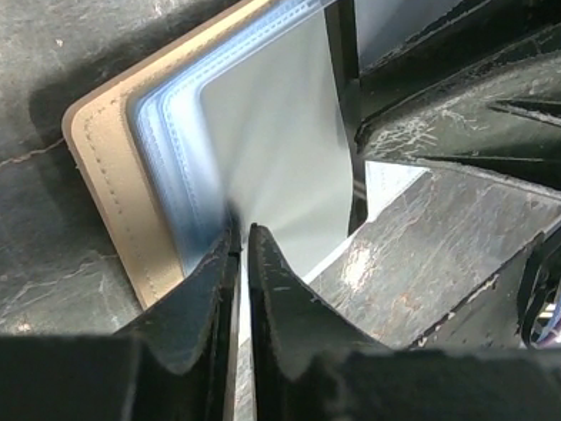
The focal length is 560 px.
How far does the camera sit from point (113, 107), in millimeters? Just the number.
110
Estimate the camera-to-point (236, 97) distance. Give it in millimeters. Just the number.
132
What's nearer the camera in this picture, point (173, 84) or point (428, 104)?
point (173, 84)
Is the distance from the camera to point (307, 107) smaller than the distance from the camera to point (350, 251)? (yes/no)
Yes.
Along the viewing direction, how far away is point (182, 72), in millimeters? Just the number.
118
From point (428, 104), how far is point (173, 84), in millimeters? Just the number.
67
